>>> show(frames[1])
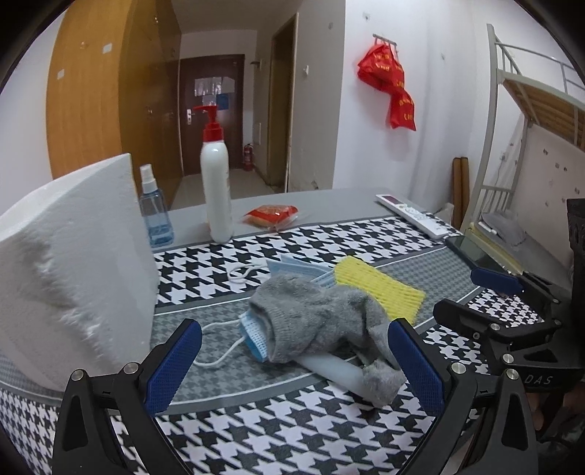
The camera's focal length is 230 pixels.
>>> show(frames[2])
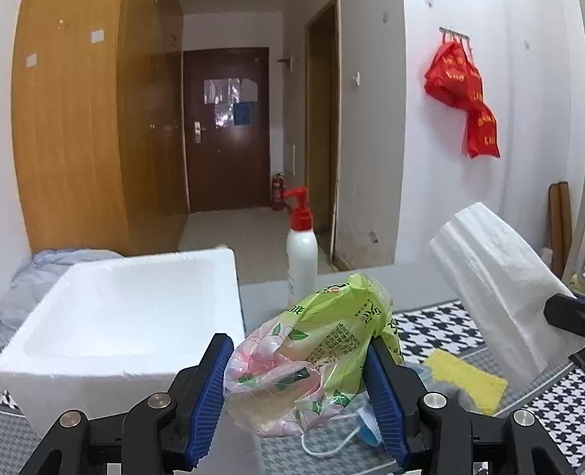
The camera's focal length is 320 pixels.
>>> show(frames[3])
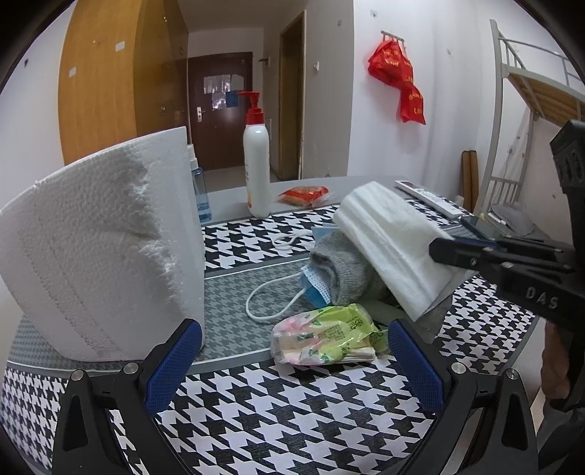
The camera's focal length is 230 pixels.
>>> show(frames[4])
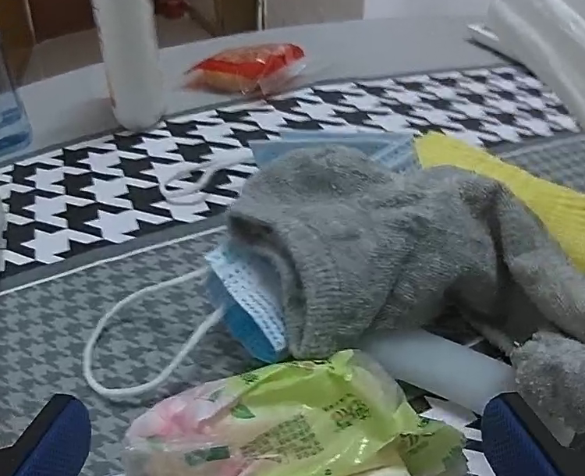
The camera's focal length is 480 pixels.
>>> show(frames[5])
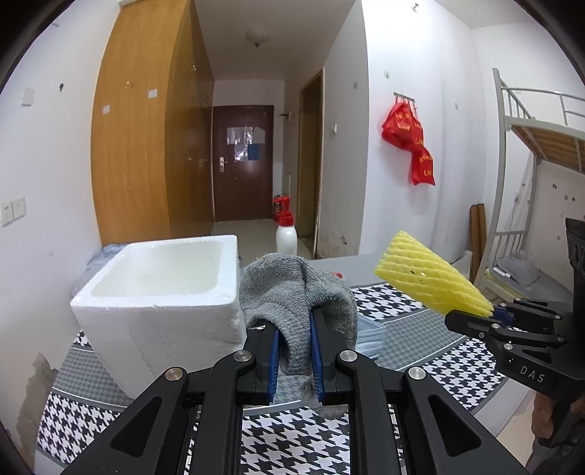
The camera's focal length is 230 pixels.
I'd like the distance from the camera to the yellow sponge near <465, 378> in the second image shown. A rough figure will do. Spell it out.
thirty-one centimetres
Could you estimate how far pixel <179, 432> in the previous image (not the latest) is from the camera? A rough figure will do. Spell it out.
twelve centimetres
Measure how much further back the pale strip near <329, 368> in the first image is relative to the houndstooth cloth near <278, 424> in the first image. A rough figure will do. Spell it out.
three centimetres
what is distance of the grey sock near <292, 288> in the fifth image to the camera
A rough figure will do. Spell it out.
eleven centimetres
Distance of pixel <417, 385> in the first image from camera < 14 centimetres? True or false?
true
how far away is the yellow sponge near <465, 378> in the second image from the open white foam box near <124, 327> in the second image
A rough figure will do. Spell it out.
forty centimetres
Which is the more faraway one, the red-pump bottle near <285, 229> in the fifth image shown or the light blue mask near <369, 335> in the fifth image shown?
the red-pump bottle
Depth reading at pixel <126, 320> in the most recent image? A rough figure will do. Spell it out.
fifteen centimetres
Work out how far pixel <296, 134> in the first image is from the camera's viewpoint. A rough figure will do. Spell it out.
one hundred seventy-five centimetres
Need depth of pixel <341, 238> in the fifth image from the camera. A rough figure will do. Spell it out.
one hundred eighty-one centimetres
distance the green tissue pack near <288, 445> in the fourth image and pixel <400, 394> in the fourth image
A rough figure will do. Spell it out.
three centimetres
